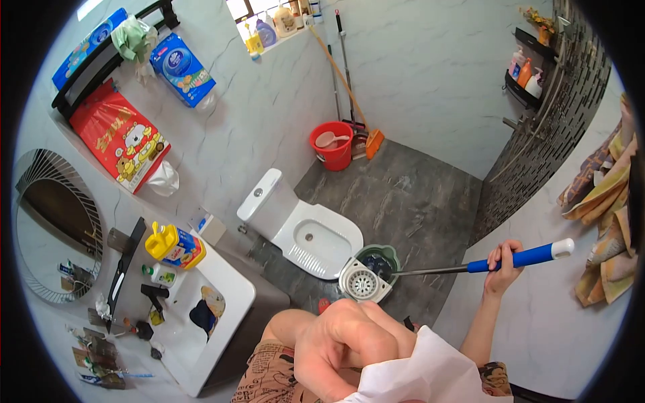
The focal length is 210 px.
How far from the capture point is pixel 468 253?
1159 millimetres

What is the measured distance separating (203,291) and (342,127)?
1.431 m

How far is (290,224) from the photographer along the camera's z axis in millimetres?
1414

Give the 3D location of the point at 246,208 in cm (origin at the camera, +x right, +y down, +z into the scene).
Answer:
(-48.2, 3.8, 116.5)

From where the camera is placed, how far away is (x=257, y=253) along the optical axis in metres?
1.531

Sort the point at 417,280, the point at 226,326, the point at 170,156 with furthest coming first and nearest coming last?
the point at 417,280, the point at 170,156, the point at 226,326

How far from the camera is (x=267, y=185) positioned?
1.187 metres

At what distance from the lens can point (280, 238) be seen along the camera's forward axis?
4.599 feet

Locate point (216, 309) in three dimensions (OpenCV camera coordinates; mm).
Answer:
(-451, 440, 668)

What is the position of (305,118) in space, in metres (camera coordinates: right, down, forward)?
(-0.171, -0.626, 1.473)

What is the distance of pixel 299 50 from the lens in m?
1.087

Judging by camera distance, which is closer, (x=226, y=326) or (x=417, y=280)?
(x=226, y=326)

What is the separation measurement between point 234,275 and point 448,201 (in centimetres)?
154.5

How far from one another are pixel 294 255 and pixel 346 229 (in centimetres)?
40.0

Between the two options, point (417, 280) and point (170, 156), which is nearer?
point (170, 156)

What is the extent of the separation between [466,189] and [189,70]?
6.403 feet

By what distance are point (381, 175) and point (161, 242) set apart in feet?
5.117

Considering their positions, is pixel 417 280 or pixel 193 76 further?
pixel 417 280

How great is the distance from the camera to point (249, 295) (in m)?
0.622

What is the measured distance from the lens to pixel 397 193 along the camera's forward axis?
1566mm

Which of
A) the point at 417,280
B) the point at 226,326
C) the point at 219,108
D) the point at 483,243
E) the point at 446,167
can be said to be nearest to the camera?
the point at 226,326

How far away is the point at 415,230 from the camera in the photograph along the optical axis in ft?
4.607

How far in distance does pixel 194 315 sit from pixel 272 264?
33.72 inches
